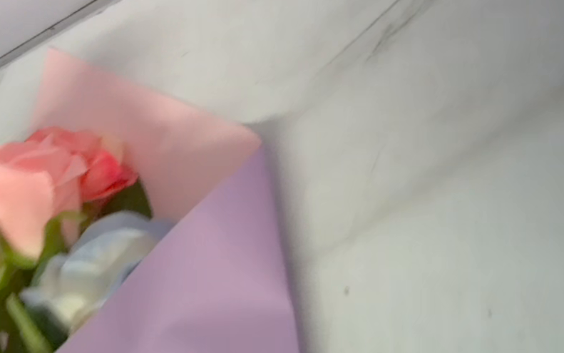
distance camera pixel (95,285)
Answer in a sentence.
Pixel (95,285) is at a depth of 16.5 centimeters.
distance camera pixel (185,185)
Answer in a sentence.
Pixel (185,185) is at a depth of 22.8 centimeters.
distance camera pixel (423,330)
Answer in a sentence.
Pixel (423,330) is at a depth of 17.1 centimeters.
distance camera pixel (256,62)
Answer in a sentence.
Pixel (256,62) is at a depth of 21.6 centimeters.
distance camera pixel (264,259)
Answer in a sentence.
Pixel (264,259) is at a depth of 18.9 centimeters.
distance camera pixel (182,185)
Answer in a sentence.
Pixel (182,185) is at a depth of 23.0 centimeters.
